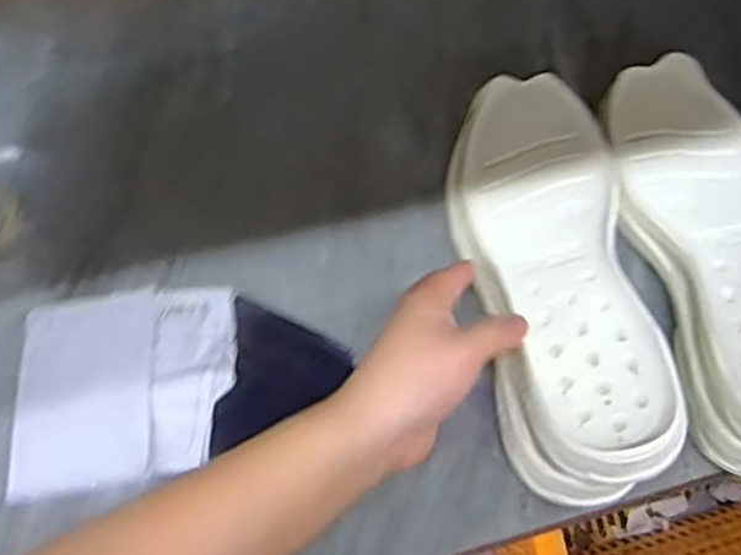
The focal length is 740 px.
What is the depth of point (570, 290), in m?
0.474
